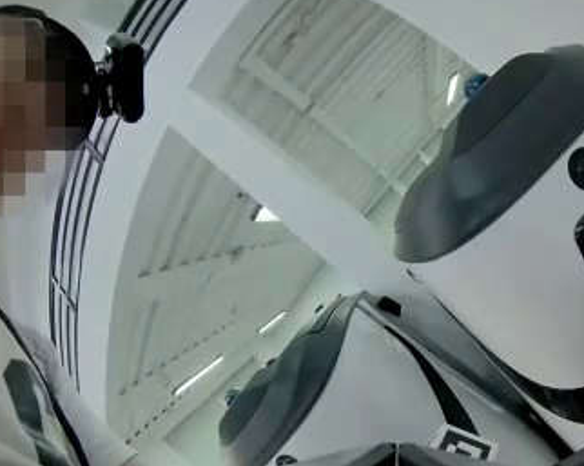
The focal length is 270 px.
The range from the camera to the spot at pixel column 441, row 401 is 41.9 cm.
In camera coordinates, the spot at pixel column 144, row 312 has a depth of 290.5 cm.
Straight-line distance, the spot at pixel column 441, row 401 to the spot at pixel column 144, row 312: 313.7 cm.
Relative to the camera, the spot at pixel column 521, row 164 sits at a depth of 24.5 cm.
From where the picture was taken, the spot at pixel column 515, row 254 is about 25.0 cm away.
The straight-line distance between the spot at pixel column 521, row 164 and the spot at pixel column 381, row 430 is 47.1 cm.
